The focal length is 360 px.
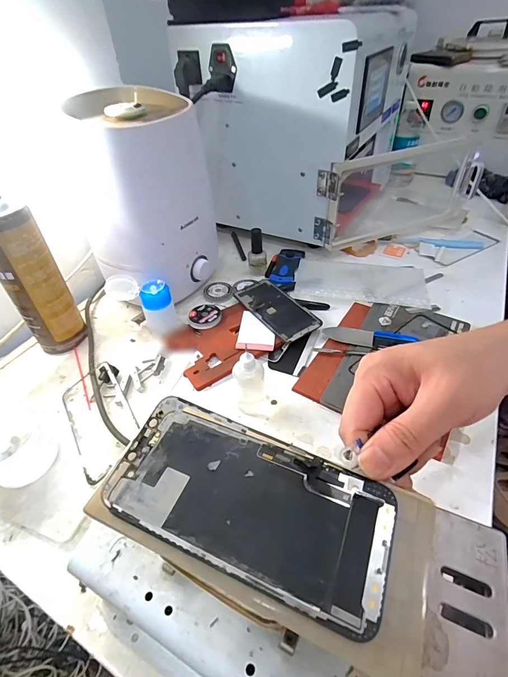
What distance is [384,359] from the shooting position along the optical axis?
215mm

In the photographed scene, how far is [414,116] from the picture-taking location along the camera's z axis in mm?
774

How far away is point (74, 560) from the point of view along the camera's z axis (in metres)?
0.24

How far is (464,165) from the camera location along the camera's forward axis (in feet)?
2.07

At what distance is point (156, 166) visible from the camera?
0.43 m

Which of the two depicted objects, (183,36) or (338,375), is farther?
(183,36)

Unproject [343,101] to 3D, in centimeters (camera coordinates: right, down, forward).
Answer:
(12.0, -31.9, 47.2)

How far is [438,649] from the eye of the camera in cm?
14.9

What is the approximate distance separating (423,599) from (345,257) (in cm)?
54.6

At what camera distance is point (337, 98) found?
47.3cm

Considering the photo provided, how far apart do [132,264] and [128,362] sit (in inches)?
5.27

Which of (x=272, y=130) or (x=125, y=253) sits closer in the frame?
(x=125, y=253)

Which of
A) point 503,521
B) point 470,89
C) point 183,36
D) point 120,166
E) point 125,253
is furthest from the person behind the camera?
point 503,521

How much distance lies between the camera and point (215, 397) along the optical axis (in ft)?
1.42

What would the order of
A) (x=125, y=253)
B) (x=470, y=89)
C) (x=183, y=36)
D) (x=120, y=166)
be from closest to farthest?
(x=120, y=166) < (x=125, y=253) < (x=183, y=36) < (x=470, y=89)

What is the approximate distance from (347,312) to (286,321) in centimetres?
10.0

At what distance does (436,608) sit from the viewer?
0.16 meters

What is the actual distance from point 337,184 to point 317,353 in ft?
0.89

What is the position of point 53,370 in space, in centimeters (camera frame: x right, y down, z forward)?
(-26.5, 4.2, 47.0)

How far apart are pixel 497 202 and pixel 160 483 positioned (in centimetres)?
89.3

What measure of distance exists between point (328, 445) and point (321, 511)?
20.1 cm

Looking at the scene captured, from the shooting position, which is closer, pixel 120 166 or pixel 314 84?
pixel 120 166

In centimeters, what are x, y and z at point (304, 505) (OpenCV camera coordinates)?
(2.6, 8.7, 18.9)
